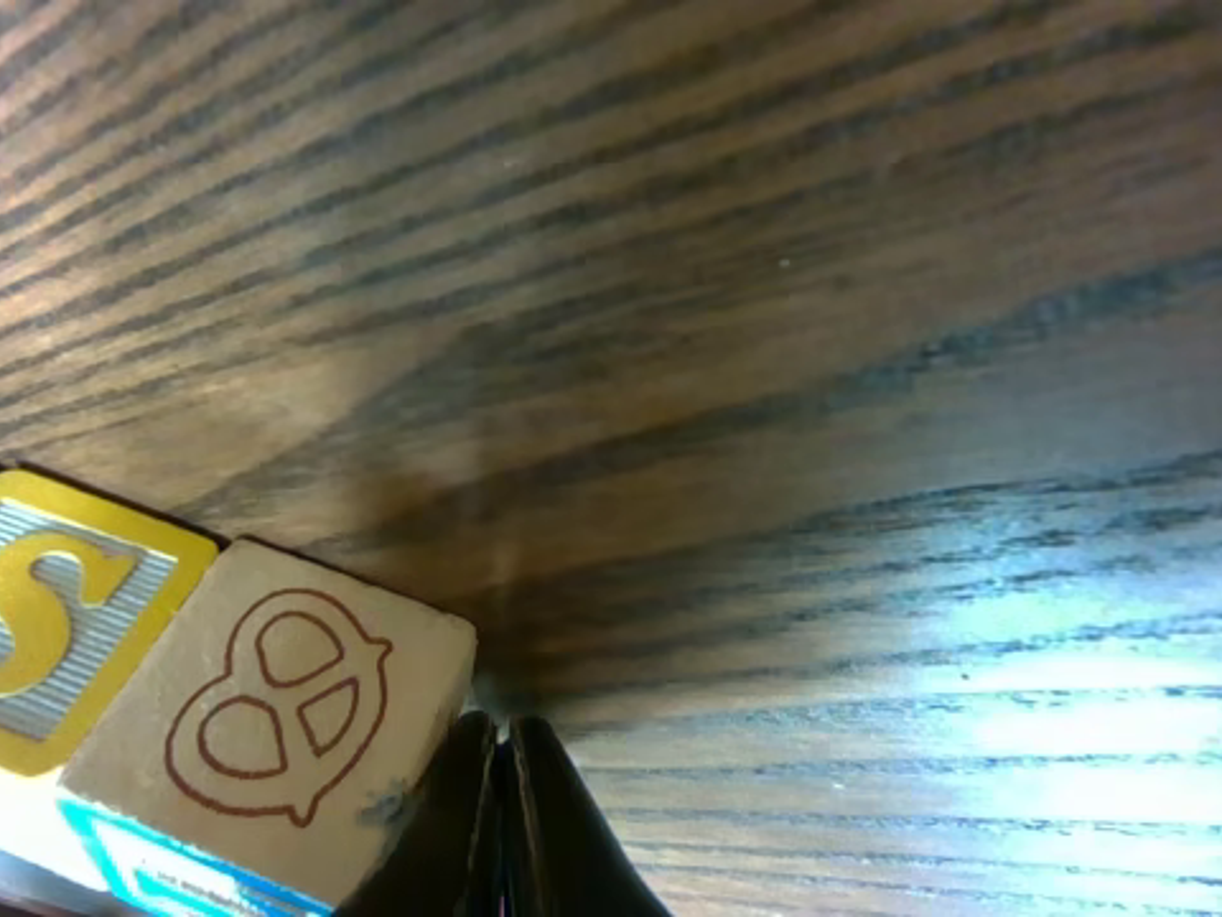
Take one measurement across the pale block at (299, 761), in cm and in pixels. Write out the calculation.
Actual size ~ 2.9 cm
Endpoints: (134, 680), (395, 808)
Size in the image = sqrt((395 - 134)**2 + (808 - 680)**2) = 291 px
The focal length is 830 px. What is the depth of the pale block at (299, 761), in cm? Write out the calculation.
Distance from the camera = focal length * actual size / size in the image = 830 * 2.9 / 291 = 8.3 cm
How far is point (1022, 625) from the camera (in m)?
0.063
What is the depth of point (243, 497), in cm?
8.7
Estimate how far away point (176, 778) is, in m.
0.076
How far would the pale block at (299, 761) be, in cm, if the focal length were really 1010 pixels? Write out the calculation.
Distance from the camera = focal length * actual size / size in the image = 1010 * 2.9 / 291 = 10.1 cm
